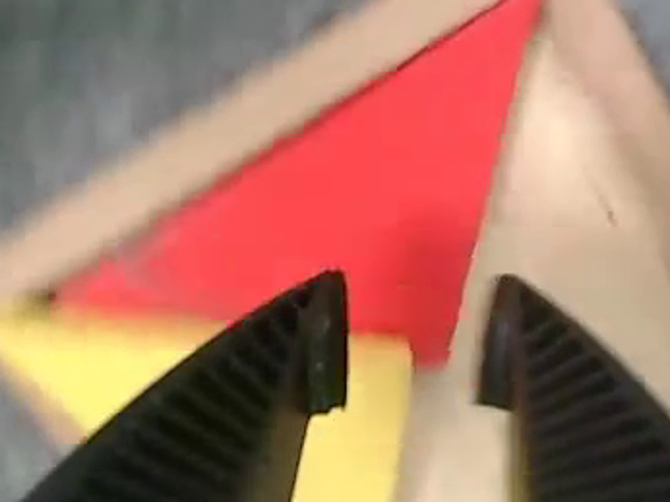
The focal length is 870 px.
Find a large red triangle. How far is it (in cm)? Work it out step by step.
Pixel: (372, 194)
Endpoints: (295, 137), (439, 362)
Apparent size = sqrt((439 - 295)**2 + (362 - 137)**2) = 267 px
Physical size ~ 4.9 cm
Distance = focal length * physical size / apparent size = 870 * 4.9 / 267 = 16.0 cm
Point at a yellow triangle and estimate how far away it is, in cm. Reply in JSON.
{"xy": [84, 367], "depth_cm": 15.1}
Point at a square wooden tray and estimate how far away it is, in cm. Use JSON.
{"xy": [605, 214], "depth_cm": 16.4}
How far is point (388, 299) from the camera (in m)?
0.16
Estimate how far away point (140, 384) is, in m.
0.15
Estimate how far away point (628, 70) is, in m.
0.15
